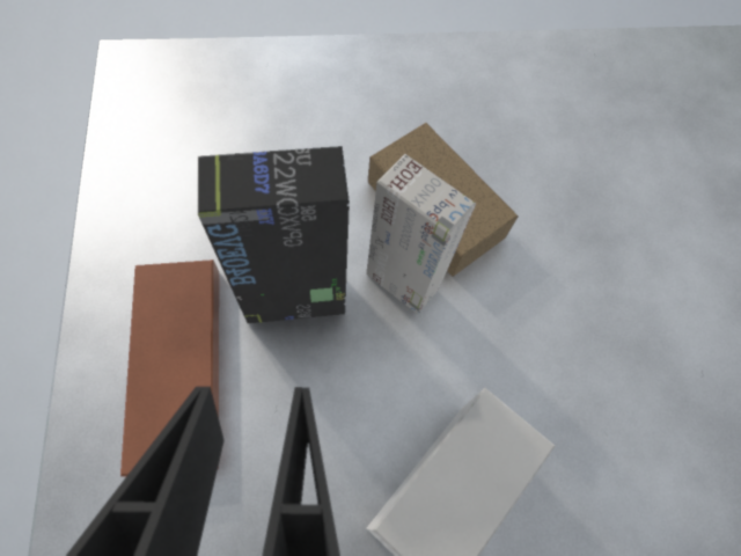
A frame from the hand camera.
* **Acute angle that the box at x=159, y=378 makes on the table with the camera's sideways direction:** 84 deg
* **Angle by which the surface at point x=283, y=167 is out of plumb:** 90 deg
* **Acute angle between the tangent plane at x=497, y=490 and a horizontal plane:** 0 deg
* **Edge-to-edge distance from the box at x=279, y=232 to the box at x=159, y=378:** 13 millimeters
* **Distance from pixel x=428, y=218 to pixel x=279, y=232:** 52 millimeters
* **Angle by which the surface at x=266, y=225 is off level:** 90 deg
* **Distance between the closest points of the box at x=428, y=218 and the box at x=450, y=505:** 48 millimeters
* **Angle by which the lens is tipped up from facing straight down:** 24 deg
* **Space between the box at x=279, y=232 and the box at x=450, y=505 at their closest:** 69 millimeters
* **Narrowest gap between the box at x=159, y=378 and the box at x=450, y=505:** 66 millimeters
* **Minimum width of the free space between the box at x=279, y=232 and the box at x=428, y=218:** 12 millimeters
